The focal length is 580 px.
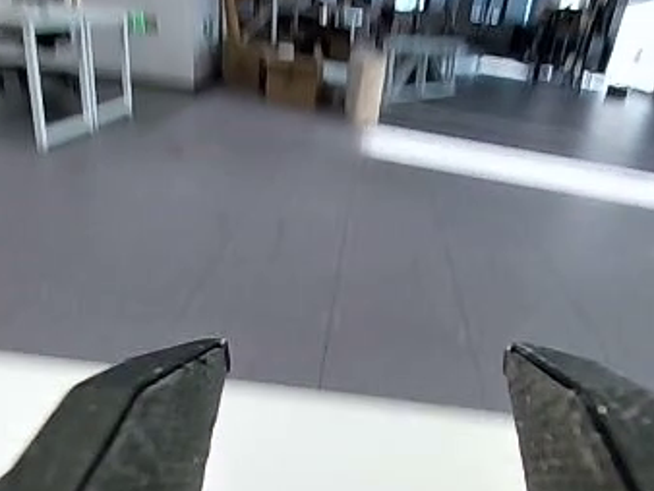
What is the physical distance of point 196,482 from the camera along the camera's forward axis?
8.4 cm

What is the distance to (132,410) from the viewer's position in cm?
6.9

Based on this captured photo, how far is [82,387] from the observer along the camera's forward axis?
74 millimetres

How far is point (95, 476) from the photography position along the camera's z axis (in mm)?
60
